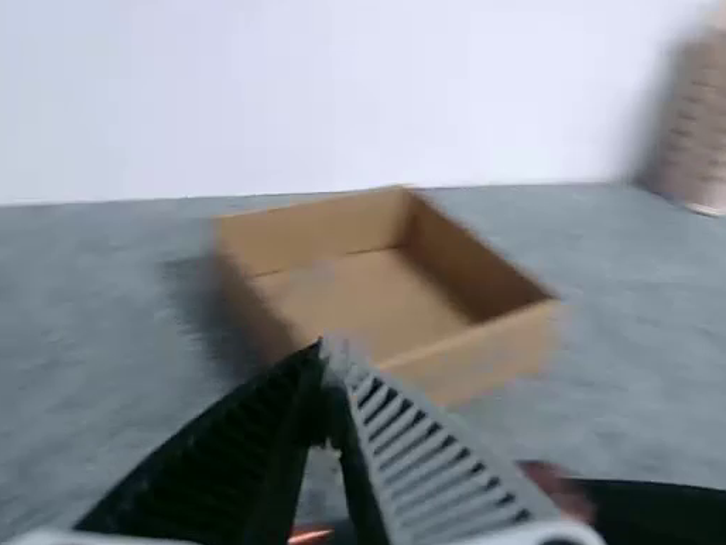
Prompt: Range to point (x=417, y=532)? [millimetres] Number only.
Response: 79

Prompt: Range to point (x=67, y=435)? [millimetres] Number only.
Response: 304

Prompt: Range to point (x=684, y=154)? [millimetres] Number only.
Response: 653

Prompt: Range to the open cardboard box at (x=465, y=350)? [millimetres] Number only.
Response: 328

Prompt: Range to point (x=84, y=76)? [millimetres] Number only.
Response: 447

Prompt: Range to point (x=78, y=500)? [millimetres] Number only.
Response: 277

